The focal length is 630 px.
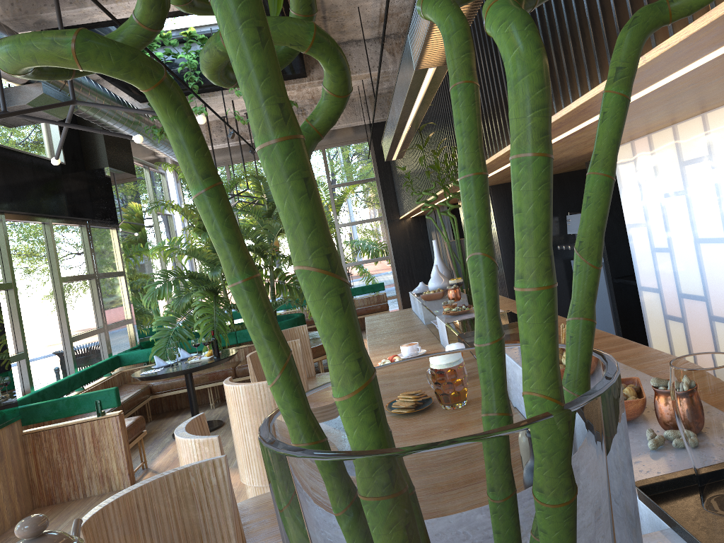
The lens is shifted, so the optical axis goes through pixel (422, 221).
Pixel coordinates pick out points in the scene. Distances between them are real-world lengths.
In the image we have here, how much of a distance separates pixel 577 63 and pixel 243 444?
7.41 ft

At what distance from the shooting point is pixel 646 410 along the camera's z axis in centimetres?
134

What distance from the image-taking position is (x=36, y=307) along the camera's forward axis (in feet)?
21.9

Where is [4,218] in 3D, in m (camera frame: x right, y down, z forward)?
(-4.16, -0.03, 6.26)

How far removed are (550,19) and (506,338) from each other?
133cm

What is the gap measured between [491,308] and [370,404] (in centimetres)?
16

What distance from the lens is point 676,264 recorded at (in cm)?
402

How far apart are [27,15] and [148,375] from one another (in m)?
3.49

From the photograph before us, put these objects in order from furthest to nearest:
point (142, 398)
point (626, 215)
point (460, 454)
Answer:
point (142, 398)
point (626, 215)
point (460, 454)

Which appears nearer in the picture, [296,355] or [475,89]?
[475,89]

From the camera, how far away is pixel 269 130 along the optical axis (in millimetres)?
266

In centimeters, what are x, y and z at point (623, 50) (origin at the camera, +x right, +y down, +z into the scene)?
(12, -11, 39)

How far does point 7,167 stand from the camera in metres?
6.32

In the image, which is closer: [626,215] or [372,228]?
[626,215]

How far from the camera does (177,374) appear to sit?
6321mm

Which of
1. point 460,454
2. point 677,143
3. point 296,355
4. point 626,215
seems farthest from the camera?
point 626,215

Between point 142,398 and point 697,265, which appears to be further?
point 142,398

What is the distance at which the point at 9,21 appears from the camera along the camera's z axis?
16.8ft

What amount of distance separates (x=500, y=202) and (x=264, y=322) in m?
6.33

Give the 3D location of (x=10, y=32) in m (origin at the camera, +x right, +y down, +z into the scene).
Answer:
(-3.18, -1.46, 4.85)

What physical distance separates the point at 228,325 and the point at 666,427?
27.2 feet

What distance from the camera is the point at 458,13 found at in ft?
1.46

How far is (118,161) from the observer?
8641 millimetres
